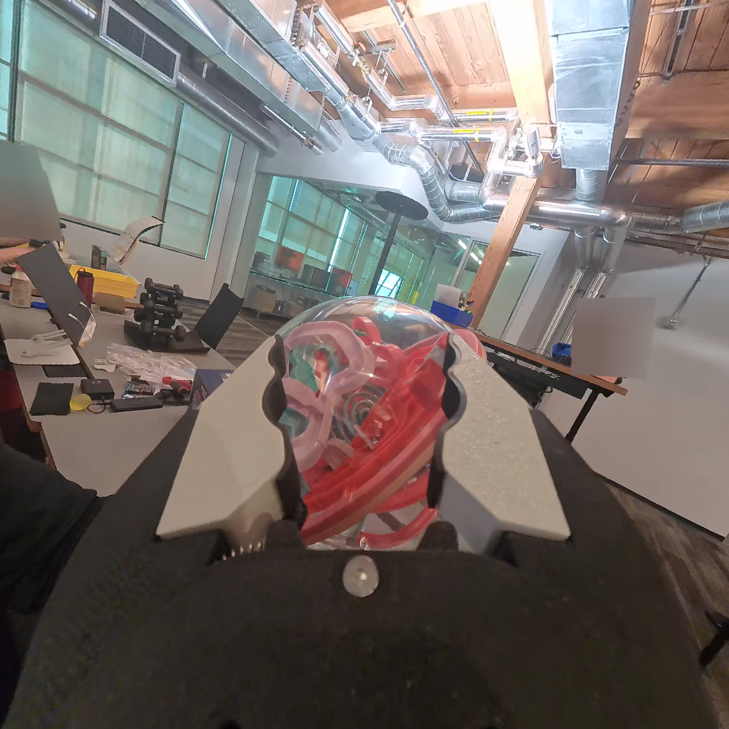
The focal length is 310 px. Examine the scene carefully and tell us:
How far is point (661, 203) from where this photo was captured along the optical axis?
10.604 feet

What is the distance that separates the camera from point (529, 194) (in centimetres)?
272.5

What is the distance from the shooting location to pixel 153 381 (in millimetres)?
1141

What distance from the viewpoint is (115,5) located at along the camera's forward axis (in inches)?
116.27

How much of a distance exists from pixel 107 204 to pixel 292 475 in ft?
19.151

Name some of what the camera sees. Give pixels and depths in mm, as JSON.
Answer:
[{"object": "grey tabletop", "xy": [98, 442], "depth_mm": 784}]

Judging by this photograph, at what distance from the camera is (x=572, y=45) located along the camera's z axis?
4.626 feet

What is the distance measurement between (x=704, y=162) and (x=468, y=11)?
2.061 m

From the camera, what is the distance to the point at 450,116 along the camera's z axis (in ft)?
9.430

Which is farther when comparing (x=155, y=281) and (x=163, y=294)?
(x=155, y=281)

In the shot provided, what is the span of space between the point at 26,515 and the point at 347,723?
0.470 m

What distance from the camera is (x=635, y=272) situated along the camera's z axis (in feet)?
12.446

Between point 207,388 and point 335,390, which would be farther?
point 207,388

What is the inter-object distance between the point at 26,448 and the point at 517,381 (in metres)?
2.972

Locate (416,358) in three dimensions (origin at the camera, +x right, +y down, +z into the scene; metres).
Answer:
(0.025, -0.003, 0.147)

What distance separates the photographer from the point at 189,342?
5.253 feet

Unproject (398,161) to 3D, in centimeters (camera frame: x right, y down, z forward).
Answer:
(37.5, -221.8, 334.2)

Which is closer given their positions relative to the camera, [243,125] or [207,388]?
[207,388]
